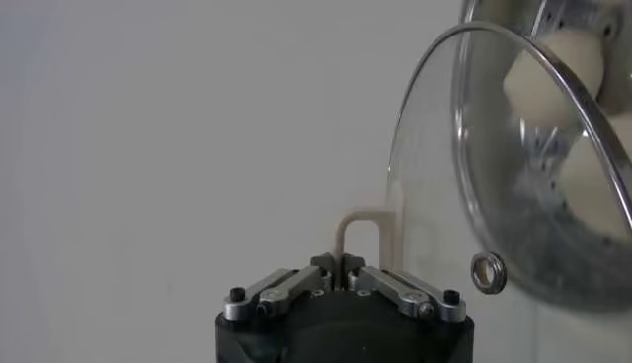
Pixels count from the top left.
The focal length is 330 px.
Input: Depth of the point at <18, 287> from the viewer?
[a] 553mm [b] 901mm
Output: a
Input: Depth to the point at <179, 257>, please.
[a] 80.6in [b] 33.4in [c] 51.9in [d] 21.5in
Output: d
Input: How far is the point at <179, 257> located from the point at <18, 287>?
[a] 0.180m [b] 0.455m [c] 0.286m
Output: c
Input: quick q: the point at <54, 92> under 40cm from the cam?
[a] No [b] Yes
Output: a
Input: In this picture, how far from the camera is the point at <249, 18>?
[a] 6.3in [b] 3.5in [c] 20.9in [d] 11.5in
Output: c
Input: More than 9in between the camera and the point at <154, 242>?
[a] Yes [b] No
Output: a
